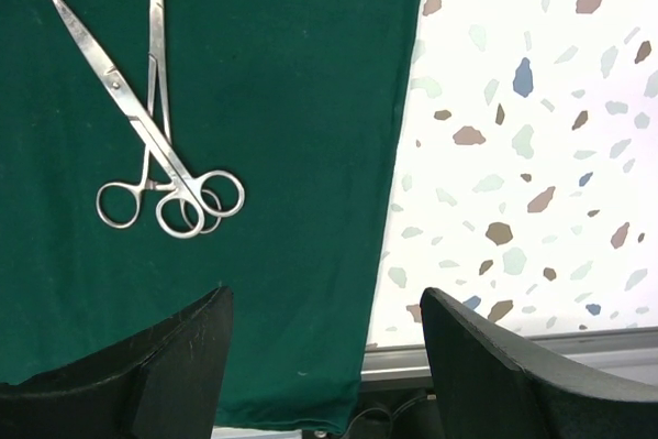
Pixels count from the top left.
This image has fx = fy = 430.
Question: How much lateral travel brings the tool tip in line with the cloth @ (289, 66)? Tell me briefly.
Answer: 2.1 centimetres left, approximately.

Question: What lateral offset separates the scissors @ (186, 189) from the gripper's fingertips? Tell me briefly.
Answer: That's 8.2 centimetres left.

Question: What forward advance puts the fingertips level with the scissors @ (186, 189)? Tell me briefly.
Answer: Approximately 10.2 centimetres.

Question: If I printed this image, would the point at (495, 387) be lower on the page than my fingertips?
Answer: Yes.

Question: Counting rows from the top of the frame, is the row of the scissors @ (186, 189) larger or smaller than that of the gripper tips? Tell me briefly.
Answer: The row number is smaller for the scissors @ (186, 189).

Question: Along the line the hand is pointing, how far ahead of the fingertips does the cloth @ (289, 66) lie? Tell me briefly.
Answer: 13.8 centimetres along the approach axis.

